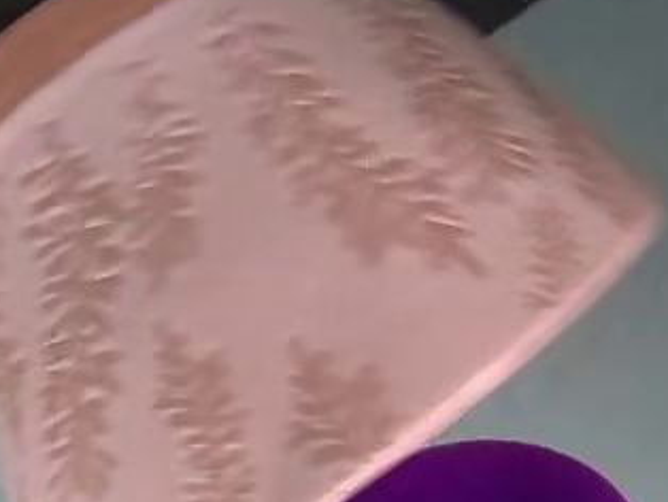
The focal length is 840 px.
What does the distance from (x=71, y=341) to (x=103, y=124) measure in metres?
0.03

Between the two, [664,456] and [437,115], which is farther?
[664,456]

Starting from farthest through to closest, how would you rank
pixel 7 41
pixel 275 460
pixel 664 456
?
pixel 664 456 > pixel 7 41 > pixel 275 460

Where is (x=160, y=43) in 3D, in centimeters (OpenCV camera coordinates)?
(-2.3, -2.7, 11.6)

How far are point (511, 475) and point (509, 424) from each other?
0.52 m

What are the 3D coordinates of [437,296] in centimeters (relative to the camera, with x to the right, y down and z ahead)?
(1.3, 0.6, 10.2)

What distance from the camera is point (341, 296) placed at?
0.10 metres

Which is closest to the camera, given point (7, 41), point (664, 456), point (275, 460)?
point (275, 460)

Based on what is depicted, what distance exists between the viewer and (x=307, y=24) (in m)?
0.12

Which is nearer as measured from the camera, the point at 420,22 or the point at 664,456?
the point at 420,22

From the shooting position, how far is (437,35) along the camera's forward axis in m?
0.13

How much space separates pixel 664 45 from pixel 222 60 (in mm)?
628

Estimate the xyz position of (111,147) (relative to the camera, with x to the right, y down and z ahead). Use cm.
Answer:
(-2.8, -1.3, 11.2)

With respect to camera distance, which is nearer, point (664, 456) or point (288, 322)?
point (288, 322)

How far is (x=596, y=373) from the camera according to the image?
2.126 feet

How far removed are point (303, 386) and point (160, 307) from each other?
2.1 centimetres

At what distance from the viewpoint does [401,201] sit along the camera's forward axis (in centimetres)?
10.7

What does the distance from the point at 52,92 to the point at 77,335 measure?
1.28 inches

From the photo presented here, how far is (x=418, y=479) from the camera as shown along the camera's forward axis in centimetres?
15.1

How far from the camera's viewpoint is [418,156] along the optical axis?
0.11 metres

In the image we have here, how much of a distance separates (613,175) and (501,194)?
2.6cm

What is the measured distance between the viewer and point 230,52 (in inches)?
4.54

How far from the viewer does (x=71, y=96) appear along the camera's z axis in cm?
11.5
